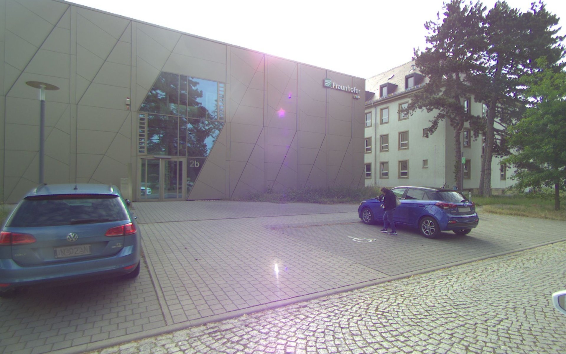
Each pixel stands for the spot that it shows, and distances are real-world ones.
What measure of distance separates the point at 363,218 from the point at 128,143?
43.2ft

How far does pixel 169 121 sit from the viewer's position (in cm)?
3553

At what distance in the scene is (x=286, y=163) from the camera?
21341 mm

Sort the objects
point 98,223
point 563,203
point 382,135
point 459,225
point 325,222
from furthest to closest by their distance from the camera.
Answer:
1. point 382,135
2. point 563,203
3. point 325,222
4. point 459,225
5. point 98,223

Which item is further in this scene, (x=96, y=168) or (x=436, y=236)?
(x=96, y=168)

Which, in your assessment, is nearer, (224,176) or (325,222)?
(325,222)

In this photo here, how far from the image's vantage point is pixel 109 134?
15.7m

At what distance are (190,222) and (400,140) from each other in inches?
1271

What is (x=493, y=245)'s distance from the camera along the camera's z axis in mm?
7463

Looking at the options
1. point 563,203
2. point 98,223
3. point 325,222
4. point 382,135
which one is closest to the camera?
point 98,223

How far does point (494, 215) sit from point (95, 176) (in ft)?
65.3

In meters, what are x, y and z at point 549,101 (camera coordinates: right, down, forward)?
(14.57, -4.08, 15.97)

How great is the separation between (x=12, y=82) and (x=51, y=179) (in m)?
4.68

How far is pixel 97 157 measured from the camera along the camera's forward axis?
15449mm

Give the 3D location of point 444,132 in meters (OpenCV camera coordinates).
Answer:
(17.13, -4.78, 31.29)

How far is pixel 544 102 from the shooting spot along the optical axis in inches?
623

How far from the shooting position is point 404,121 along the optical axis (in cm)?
3534

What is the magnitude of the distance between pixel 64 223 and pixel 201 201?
12.7 meters

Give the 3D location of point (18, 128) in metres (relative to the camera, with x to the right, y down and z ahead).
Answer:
(-12.72, -2.30, 13.83)

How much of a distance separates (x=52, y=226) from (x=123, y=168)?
13.9 meters

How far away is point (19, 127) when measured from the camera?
13835mm

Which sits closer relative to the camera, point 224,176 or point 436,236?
point 436,236

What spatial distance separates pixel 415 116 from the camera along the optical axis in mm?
34085
